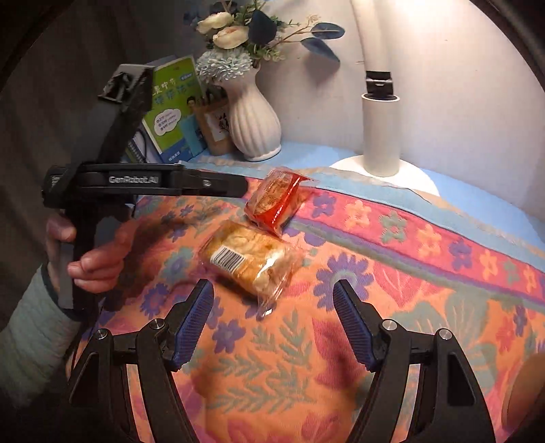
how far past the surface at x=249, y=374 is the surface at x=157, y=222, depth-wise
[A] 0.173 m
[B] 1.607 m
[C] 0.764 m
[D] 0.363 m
[A] 0.173 m
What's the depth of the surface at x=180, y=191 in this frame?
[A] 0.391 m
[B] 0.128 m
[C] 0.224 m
[B] 0.128 m
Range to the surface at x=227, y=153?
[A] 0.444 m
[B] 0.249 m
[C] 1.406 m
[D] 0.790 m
[A] 0.444 m
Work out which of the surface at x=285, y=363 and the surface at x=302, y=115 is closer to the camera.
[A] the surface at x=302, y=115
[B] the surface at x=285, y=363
[B] the surface at x=285, y=363
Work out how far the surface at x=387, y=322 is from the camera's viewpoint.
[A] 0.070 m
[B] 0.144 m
[A] 0.070 m
